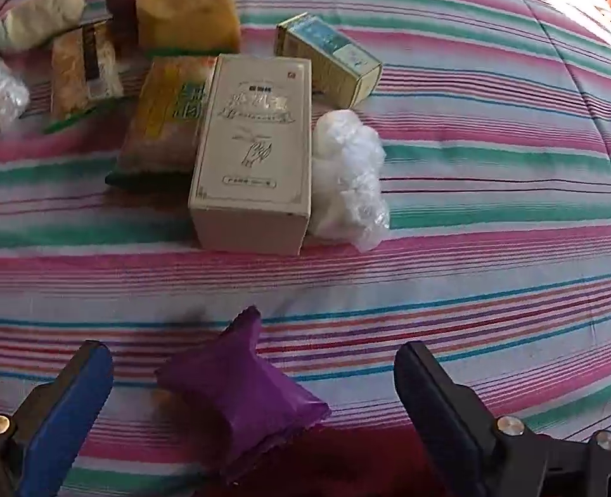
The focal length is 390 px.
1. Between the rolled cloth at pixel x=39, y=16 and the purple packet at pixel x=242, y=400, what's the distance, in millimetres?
~292 mm
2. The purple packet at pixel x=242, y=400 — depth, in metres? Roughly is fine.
~0.15 m
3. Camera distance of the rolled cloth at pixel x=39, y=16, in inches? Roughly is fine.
~8 in
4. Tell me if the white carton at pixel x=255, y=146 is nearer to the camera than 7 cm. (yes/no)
no
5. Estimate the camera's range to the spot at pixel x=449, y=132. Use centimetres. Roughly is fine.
~25 cm
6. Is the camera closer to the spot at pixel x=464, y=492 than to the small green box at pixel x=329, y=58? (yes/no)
yes
